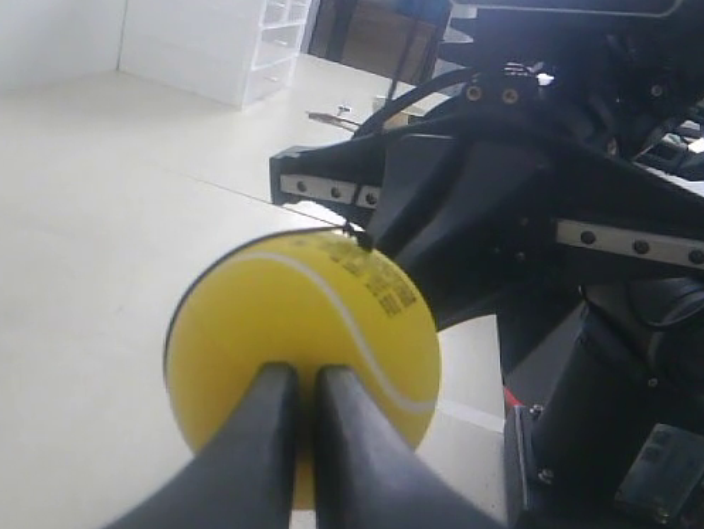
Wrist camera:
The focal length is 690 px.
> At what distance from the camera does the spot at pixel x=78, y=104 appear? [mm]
About 1003 mm from the camera.
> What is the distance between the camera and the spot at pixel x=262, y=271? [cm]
I'd estimate 13.2 cm.
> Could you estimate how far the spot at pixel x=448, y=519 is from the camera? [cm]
7.1 cm.
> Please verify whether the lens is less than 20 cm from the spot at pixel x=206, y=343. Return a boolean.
True
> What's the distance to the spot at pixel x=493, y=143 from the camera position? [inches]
Looks like 9.1 in.
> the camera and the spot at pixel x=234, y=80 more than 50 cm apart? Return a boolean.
True
